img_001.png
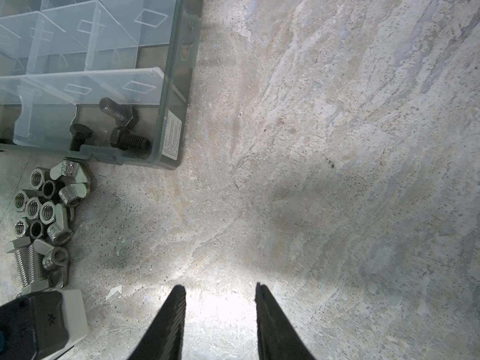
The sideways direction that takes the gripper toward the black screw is left.
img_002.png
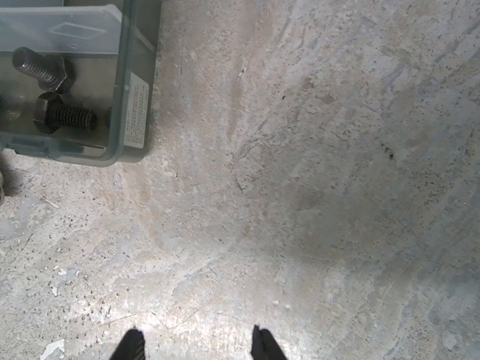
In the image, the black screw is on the left.
